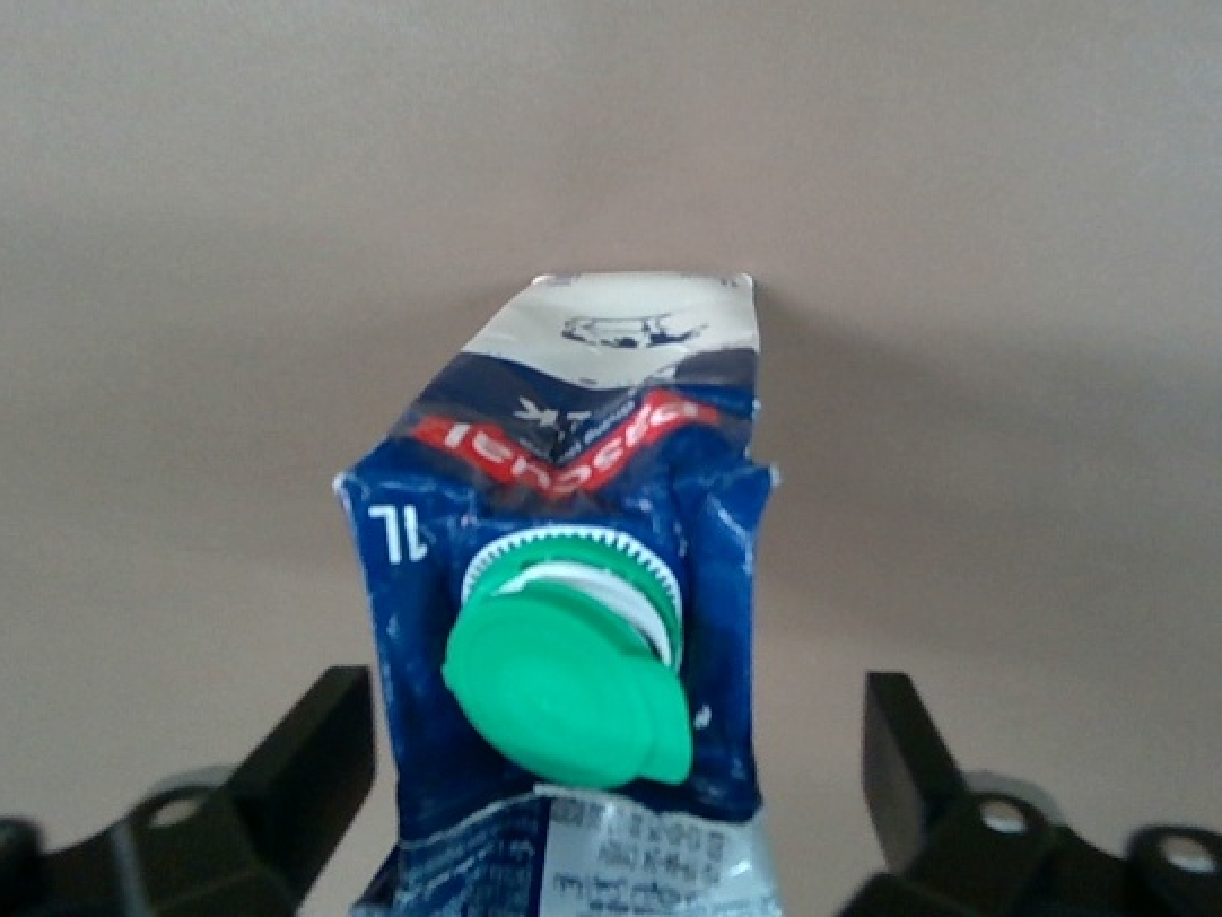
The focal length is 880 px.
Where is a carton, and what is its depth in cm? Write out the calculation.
Position in the image: (579, 511)
Edge pixels: (368, 599), (752, 593)
Span in pixels = √((752 − 368)² + (599 − 593)²) = 384 px
Actual span ≈ 5.5 cm
Distance = focal length × actual span ÷ span in pixels = 880 × 5.5 ÷ 384 = 12.6 cm
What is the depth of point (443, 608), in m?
0.127
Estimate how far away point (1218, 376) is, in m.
0.297
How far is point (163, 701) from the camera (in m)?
0.349
